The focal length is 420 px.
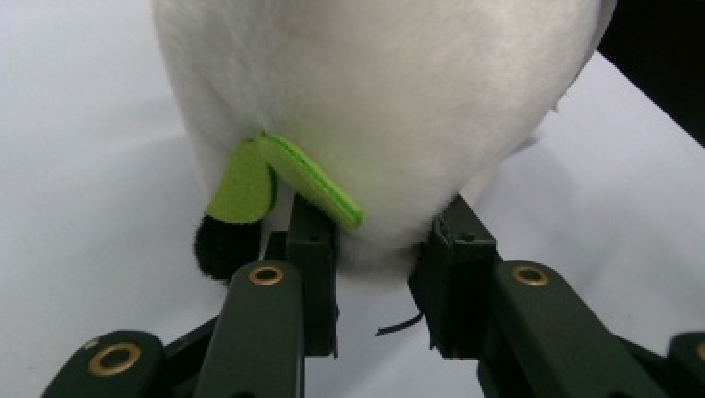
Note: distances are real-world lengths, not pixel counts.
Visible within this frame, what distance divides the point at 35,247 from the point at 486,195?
21.7cm

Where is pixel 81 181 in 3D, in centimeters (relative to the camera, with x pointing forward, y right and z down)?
(15.1, -10.2, -0.6)

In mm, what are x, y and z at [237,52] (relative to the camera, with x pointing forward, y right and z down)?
(79, -22, -28)

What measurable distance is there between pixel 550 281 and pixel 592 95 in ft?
1.263

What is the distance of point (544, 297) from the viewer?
0.222ft

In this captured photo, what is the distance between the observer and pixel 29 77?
16.4 centimetres

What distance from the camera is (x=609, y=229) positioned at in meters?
0.282

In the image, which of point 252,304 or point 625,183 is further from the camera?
point 625,183

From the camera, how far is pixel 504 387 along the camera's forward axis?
0.072 meters

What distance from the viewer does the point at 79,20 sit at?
18.9 centimetres

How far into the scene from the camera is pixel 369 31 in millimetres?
87

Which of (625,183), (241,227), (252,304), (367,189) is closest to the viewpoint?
(252,304)

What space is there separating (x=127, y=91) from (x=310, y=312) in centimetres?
15.3

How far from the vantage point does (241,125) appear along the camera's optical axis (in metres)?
0.090

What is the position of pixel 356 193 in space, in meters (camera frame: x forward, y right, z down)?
(0.085, 0.001, -0.001)

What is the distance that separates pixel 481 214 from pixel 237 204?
0.549ft

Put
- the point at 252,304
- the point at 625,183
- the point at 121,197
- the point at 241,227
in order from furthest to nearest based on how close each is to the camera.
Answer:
the point at 625,183 → the point at 121,197 → the point at 241,227 → the point at 252,304

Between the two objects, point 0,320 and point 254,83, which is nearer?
point 254,83

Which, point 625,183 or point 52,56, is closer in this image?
point 52,56

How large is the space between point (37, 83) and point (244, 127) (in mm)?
133

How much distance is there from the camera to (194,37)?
3.21 inches

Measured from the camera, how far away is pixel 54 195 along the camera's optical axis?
145 millimetres

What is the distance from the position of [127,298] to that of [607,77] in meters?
0.472
